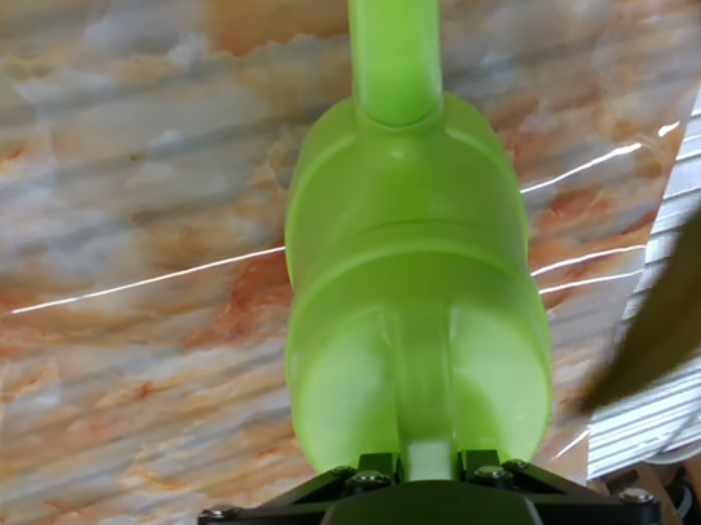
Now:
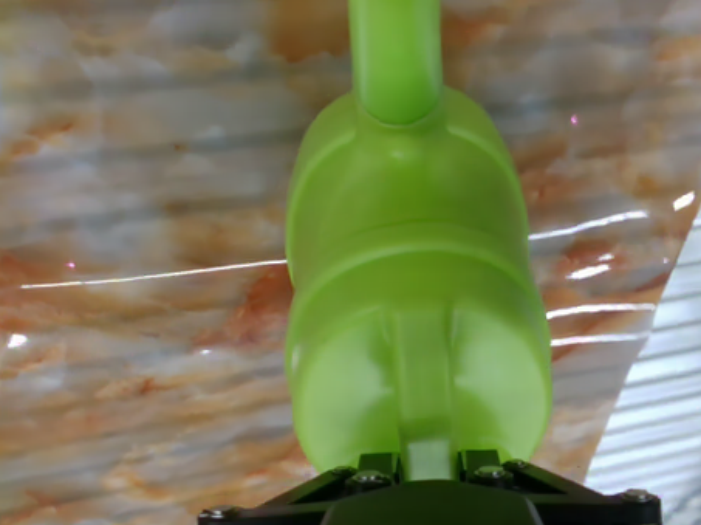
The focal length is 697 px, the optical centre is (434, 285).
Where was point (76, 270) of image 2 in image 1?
[52, 291]
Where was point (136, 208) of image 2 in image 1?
[103, 223]
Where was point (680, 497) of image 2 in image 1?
[689, 413]
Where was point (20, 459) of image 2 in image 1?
[34, 472]
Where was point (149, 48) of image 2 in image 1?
[86, 63]
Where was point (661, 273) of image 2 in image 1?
[647, 212]
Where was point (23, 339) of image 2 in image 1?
[12, 364]
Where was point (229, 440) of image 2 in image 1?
[237, 427]
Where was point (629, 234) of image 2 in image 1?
[610, 179]
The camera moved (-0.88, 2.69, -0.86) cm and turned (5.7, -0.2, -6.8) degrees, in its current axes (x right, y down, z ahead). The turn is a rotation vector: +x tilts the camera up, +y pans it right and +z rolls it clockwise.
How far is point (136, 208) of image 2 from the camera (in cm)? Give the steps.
Same point in image 1: (103, 223)
Lens distortion: small
Without the rotation = (103, 223) rotated by (-5.7, 0.2, 6.8) degrees = (114, 254)
Disparity in y = 254 - 208 = 46 px
Pixels from centre = 254 - 285 = -31 px
Depth = (focal length * move down - pixels from centre * move ahead) / disparity = (697 * 2.69 - (-31) * (-0.86)) / 46 = (1874.93 - 26.66) / 46 = 1848.27 / 46 = 40.2 cm
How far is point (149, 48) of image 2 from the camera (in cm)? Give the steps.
Same point in image 1: (86, 63)
Lens distortion: small
Without the rotation = (86, 63) rotated by (-5.7, 0.2, 6.8) degrees = (123, 100)
Disparity in y = 100 - 48 = 52 px
Pixels from centre = 100 - 285 = -185 px
Depth = (focal length * move down - pixels from centre * move ahead) / disparity = (697 * 2.69 - (-185) * (-0.86)) / 52 = (1874.93 - 159.1) / 52 = 1715.83 / 52 = 33.0 cm
